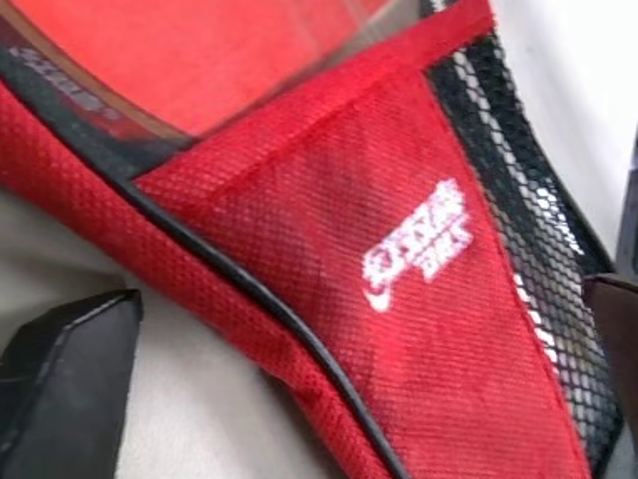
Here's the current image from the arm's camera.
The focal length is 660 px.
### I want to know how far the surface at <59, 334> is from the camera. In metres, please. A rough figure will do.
0.07 metres, roughly.

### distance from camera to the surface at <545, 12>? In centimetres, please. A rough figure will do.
I'd say 32 centimetres.

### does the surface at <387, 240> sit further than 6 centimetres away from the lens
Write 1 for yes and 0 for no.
1

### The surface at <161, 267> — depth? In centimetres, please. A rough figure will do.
Looks like 10 centimetres.

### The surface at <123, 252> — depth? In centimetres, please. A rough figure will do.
Somewhere near 10 centimetres.

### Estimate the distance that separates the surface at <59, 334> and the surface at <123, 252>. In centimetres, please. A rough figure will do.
Somewhere around 2 centimetres.

